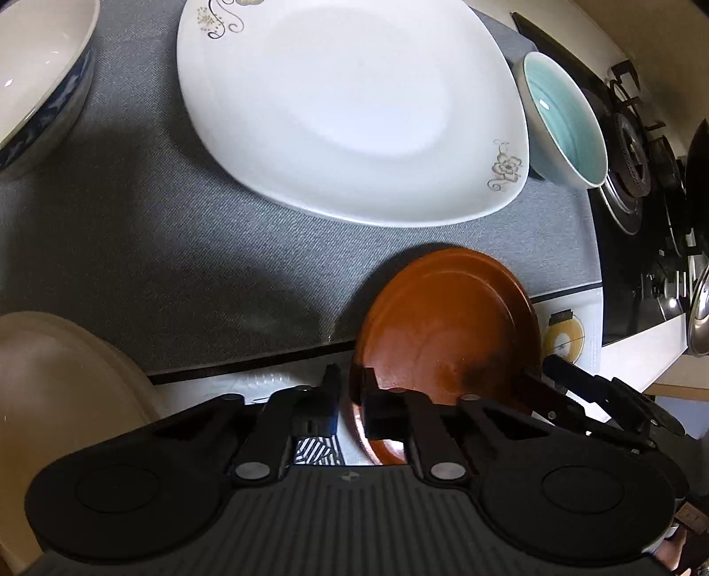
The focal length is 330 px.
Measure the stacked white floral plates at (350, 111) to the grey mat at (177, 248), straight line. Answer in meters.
approximately 0.115 m
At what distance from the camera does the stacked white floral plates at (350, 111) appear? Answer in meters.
approximately 0.162 m
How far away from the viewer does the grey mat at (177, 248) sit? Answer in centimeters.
approximately 13.6 cm
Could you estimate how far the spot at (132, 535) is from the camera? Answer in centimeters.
approximately 3.5 cm
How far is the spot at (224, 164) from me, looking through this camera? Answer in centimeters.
approximately 11.3 cm
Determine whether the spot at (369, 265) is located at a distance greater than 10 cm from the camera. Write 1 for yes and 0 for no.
1
